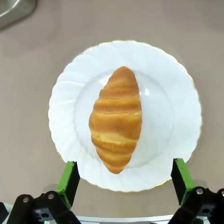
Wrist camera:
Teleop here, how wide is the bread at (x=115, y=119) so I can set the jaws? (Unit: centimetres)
About 6.5 centimetres
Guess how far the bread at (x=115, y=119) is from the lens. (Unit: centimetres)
About 20.3 centimetres
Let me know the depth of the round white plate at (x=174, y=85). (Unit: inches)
About 8.6 inches
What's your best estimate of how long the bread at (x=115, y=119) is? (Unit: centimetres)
About 12.3 centimetres
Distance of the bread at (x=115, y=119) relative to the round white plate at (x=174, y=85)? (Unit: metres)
About 0.090 metres
